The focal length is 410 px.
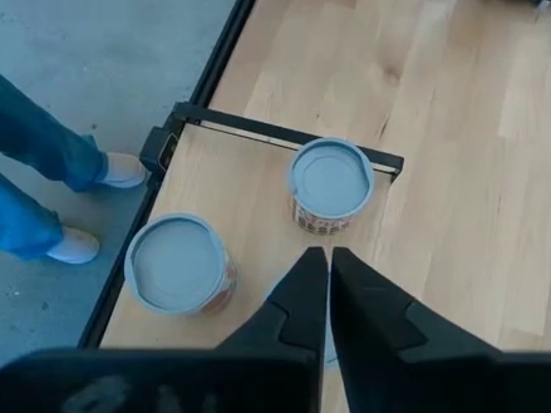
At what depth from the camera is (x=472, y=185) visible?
51.5cm

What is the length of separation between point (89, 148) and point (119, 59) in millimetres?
463

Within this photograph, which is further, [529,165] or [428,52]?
[428,52]

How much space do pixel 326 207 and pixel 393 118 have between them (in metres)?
0.296

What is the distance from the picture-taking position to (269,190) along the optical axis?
0.363 meters

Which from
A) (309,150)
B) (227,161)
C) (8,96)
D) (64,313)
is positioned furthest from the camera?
(64,313)

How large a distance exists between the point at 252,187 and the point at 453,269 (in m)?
0.279

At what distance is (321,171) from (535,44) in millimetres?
475

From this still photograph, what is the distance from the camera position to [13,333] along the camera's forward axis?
1.245 metres

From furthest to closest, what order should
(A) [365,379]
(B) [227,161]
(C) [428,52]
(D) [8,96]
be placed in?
(D) [8,96]
(C) [428,52]
(B) [227,161]
(A) [365,379]

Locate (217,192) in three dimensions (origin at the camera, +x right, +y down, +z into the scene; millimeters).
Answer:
(-51, -13, 364)

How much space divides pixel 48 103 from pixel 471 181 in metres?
1.466

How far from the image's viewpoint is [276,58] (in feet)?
1.897

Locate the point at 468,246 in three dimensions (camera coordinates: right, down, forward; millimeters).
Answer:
(236, 49, 492)

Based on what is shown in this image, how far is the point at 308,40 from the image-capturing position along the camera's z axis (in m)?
0.585

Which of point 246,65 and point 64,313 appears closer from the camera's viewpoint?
point 246,65

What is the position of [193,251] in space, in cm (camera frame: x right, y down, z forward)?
(-5.4, 3.0, 27.3)

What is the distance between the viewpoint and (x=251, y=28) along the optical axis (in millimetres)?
595

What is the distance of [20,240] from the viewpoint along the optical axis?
3.599ft

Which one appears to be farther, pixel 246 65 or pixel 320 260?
pixel 246 65

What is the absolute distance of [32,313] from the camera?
1260 mm

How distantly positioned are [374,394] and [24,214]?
118.9cm

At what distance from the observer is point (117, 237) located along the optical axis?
1318mm
